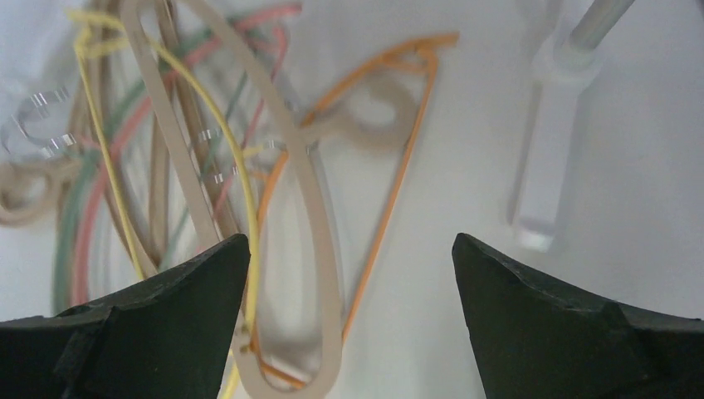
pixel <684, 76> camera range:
33.7 cm
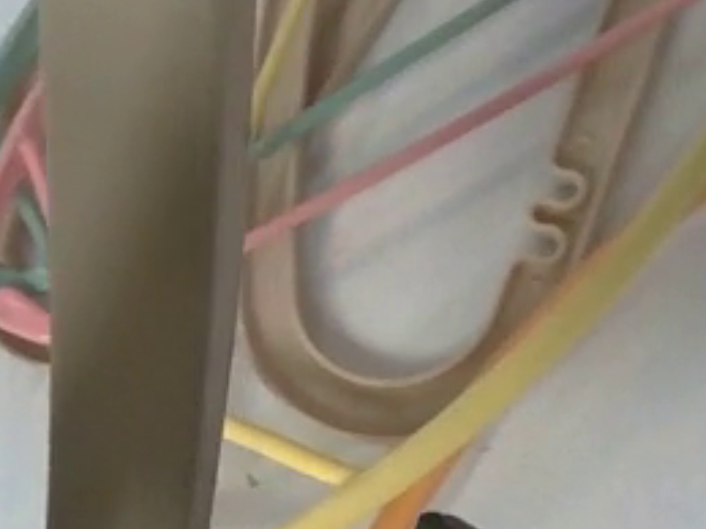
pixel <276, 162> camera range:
31.5 cm
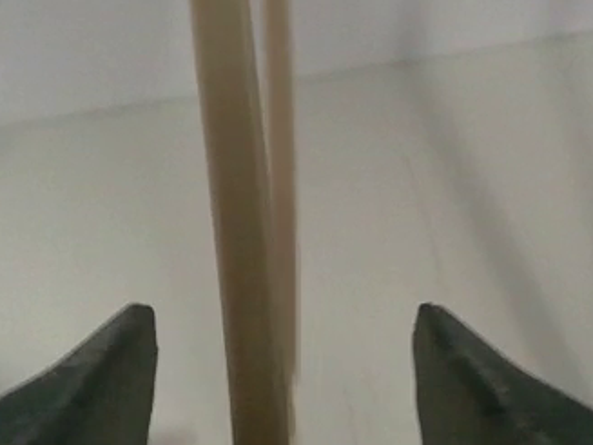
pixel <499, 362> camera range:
11.1 cm
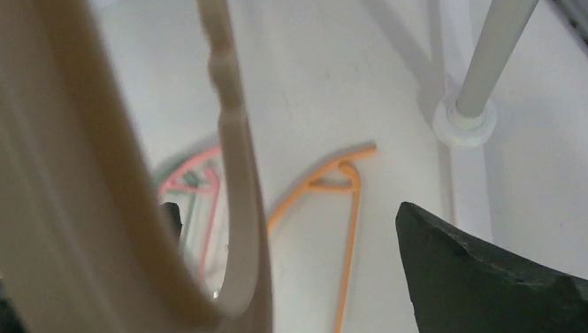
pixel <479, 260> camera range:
8.8 cm
